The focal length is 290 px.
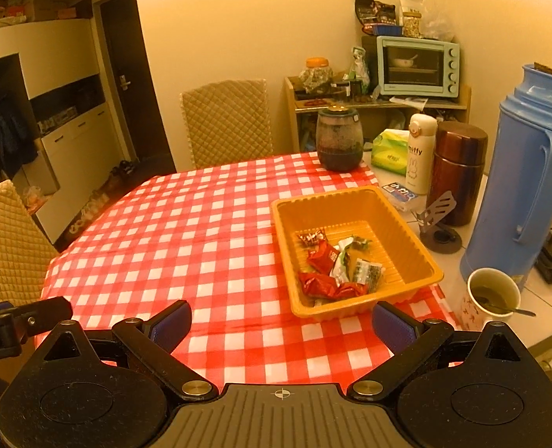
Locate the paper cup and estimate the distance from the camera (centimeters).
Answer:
(492,295), 33.4 centimeters

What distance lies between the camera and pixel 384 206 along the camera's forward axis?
506 millimetres

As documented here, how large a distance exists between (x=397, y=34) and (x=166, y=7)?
47.03 inches

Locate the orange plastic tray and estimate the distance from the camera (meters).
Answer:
(415, 242), 0.414 meters

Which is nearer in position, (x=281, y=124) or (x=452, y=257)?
(x=452, y=257)

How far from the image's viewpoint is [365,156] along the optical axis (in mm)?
839

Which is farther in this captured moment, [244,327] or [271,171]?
[271,171]

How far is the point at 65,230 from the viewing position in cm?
208.3

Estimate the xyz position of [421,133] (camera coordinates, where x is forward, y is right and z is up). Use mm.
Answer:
(551, 312, 198)

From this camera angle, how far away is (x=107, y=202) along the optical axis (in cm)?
250.0

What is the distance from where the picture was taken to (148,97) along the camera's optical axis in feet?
9.472

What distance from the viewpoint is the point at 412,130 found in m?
0.564

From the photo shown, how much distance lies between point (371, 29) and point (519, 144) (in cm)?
122.8

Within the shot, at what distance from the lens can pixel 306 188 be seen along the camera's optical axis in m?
0.709

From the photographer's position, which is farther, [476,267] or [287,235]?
[287,235]

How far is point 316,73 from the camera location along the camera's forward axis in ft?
4.191

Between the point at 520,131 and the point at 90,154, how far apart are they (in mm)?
3160

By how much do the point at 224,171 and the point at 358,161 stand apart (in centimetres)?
39.3

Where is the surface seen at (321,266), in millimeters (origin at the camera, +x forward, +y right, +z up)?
(460, 73, -68)
